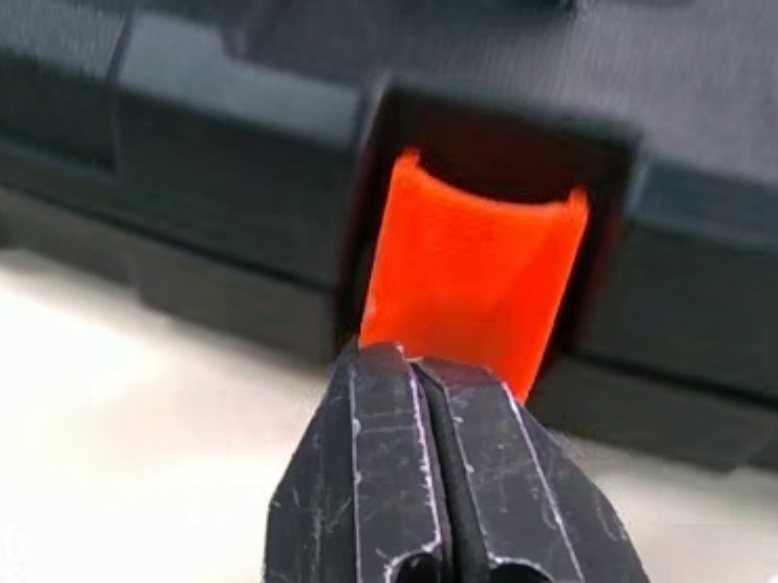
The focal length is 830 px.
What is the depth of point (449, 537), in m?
0.065
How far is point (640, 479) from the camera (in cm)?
14.7
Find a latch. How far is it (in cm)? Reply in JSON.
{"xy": [479, 267], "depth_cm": 11.5}
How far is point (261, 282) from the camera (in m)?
0.144
